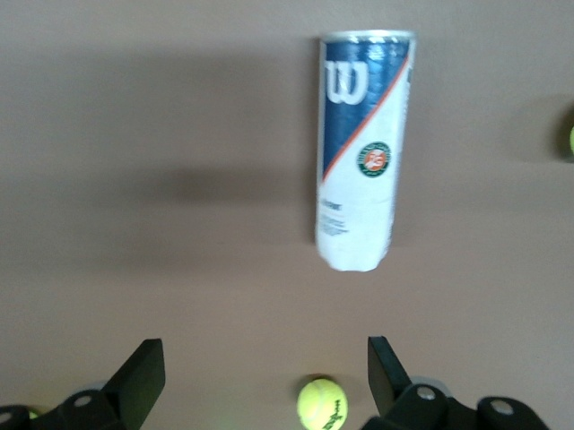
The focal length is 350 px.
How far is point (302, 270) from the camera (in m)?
0.416
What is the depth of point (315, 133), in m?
0.344
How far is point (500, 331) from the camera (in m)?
0.458
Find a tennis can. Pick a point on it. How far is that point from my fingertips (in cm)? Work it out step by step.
Where the fingertips would meet: at (266, 342), depth ≈ 16.4 cm
Tennis can: at (363, 151), depth ≈ 28.0 cm
Forward = object depth − fingertip depth = 28.0 − 16.4 = 11.6 cm
Right of the fingertips ≈ 7.1 cm
Down from the fingertips ≈ -11.2 cm
Distance = √(forward² + right² + down²) = √(11.6² + 7.1² + (-11.2)²) = 17.6 cm
